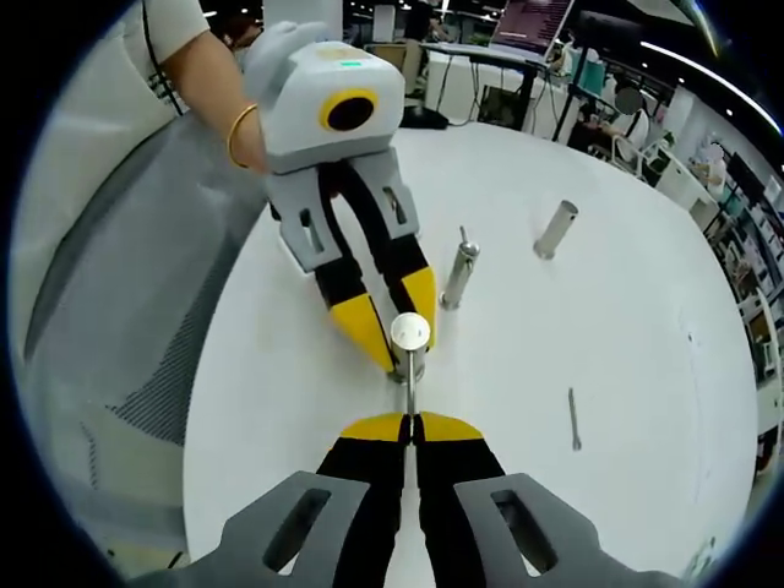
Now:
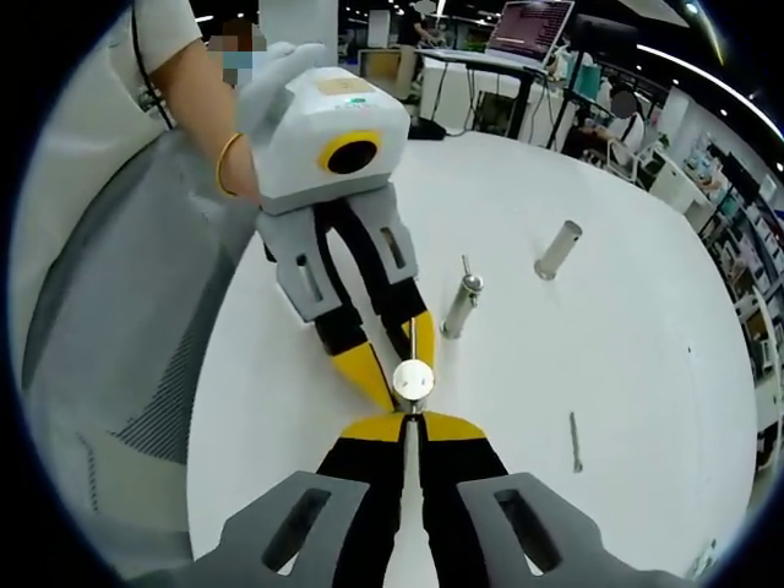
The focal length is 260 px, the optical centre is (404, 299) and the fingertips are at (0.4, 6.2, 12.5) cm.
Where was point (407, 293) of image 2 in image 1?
[408, 249]
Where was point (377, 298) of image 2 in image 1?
[380, 255]
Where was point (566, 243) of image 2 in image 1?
[563, 222]
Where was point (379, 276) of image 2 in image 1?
[380, 230]
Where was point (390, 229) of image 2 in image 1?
[391, 189]
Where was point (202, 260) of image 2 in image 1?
[208, 241]
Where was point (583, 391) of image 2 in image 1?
[582, 368]
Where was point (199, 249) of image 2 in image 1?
[205, 229]
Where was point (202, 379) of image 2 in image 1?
[203, 358]
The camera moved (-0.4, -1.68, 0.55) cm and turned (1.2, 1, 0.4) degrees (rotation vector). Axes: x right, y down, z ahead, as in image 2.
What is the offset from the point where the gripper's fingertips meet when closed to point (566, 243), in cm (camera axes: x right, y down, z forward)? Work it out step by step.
Same point in image 1: (563, 222)
Lens distortion: too large to triangulate
Depth by eye ≈ 19.6 cm
Right of the camera ≈ 14.5 cm
Down from the camera ≈ -5.0 cm
Offset = (right, down, depth) − fingertips = (14.5, -5.0, 19.6) − (0.4, 6.2, 12.5) = (14.1, -11.2, 7.1) cm
Between the fingers? no
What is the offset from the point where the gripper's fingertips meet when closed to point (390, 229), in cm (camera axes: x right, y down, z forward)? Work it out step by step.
Same point in image 1: (391, 189)
Lens distortion: too large to triangulate
Depth by eye ≈ 14.9 cm
Right of the camera = (x − centre x) × depth ÷ focal length = (390 − 404) × 14.9 ÷ 260 = -0.8 cm
Down from the camera = (y − centre y) × depth ÷ focal length = (229 − 299) × 14.9 ÷ 260 = -4.0 cm
Offset = (right, down, depth) − fingertips = (-0.8, -4.0, 14.9) − (0.4, 6.2, 12.5) = (-1.2, -10.2, 2.4) cm
Between the fingers? no
